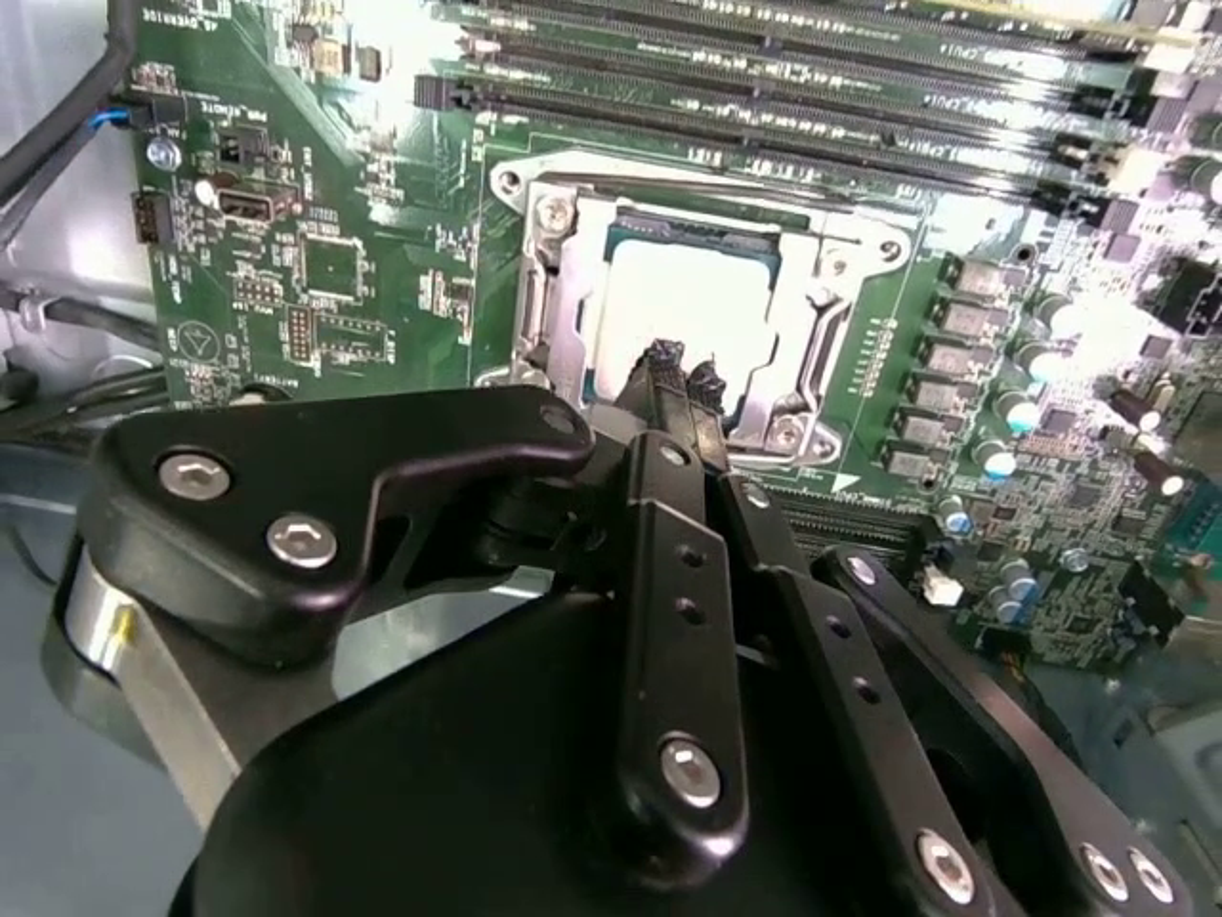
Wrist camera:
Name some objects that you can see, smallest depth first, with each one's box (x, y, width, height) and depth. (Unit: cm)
1. black cable: [0, 0, 139, 206], 15.6 cm
2. black memory slot: [483, 36, 579, 119], 16.8 cm
3. black memory slot: [414, 76, 632, 127], 17.6 cm
4. cylindrical capacitor: [1035, 294, 51, 44], 18.0 cm
5. green motherboard: [130, 0, 1092, 671], 18.3 cm
6. cylindrical capacitor: [1016, 342, 49, 42], 18.6 cm
7. cylindrical capacitor: [1109, 388, 52, 44], 18.7 cm
8. cylindrical capacitor: [995, 392, 46, 42], 19.2 cm
9. cylindrical capacitor: [1134, 451, 52, 46], 19.7 cm
10. cylindrical capacitor: [972, 439, 46, 41], 19.9 cm
11. cylindrical capacitor: [938, 497, 34, 38], 20.9 cm
12. cylindrical capacitor: [1001, 558, 36, 44], 21.8 cm
13. cylindrical capacitor: [987, 586, 35, 39], 22.2 cm
14. black cable: [0, 281, 160, 71], 22.8 cm

